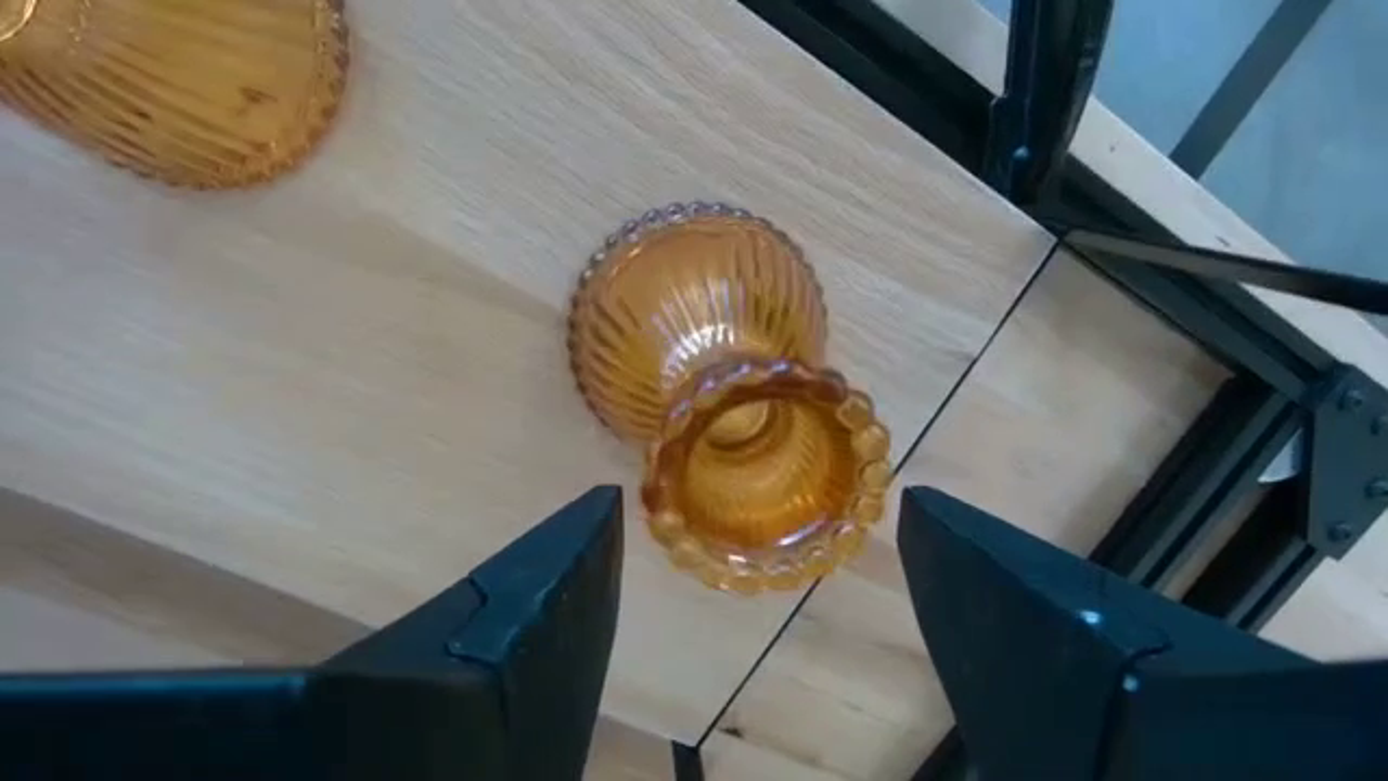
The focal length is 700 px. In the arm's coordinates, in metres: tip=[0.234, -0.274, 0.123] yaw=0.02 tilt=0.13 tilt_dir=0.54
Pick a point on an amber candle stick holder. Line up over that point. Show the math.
Amber candle stick holder: at (697, 315)
Going straight down, the gripper lands at: (767, 501)
Error right in the image: about -0.008 m
Error up in the image: about 0.023 m
Image right, in the arm's axes = (cos(yaw), sin(yaw)) = (cos(0.02), sin(0.02)) = (1.000, 0.020)
Image up, in the arm's axes = (-sin(yaw), cos(yaw)) = (-0.020, 1.000)
Move = error right * image right + error up * image up = -0.008 * (1.000, 0.020) + 0.023 * (-0.020, 1.000) = (-0.008, 0.023) m
New position = tip + move = (0.234, -0.274) + (-0.008, 0.023) = (0.226, -0.251) m
Distance to move = sqrt((-0.008)^2 + 0.023^2) = 0.024 m
Lined up to begin with (within 0.02 m)? 0.024 >= 0.02, so no
